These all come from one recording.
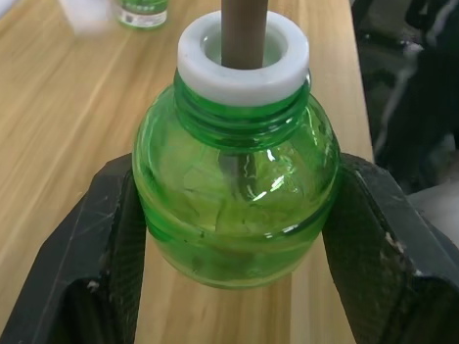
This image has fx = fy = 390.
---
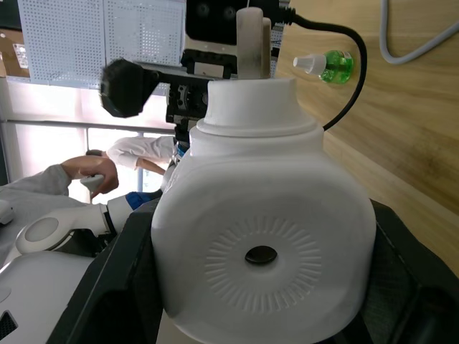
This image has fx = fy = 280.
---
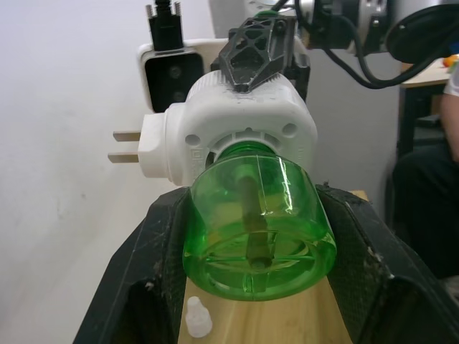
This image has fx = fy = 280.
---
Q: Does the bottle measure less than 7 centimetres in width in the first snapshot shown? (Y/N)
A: Y.
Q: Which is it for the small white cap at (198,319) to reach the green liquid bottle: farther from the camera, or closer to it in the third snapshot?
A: Closer.
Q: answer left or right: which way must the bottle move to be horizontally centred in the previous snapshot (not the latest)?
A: Left.
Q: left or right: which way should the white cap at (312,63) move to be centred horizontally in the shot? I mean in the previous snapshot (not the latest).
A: Left.
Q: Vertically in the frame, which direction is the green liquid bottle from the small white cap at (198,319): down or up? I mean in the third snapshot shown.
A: Up.
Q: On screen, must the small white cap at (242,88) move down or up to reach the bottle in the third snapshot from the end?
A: Down.
